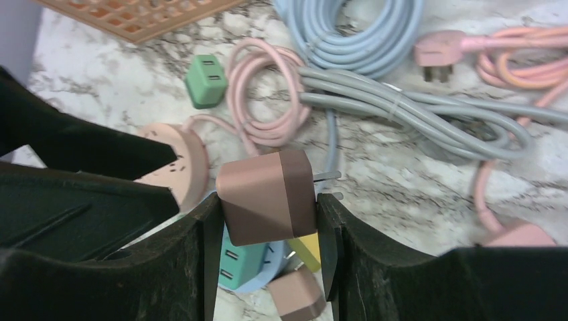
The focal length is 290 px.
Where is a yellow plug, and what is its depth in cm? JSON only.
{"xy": [304, 245], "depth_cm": 26.2}
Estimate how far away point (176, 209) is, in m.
0.139
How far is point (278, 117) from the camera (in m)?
0.301
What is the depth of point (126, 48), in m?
0.394
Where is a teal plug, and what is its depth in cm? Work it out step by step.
Location: (205, 79)
Edges: (197, 55), (214, 106)
Size in the image = sqrt((214 - 197)^2 + (106 - 55)^2) = 54 px
Actual size: about 5.5 cm
Depth = focal length * actual size / size in the image = 290 * 5.5 / 54 = 29.5 cm
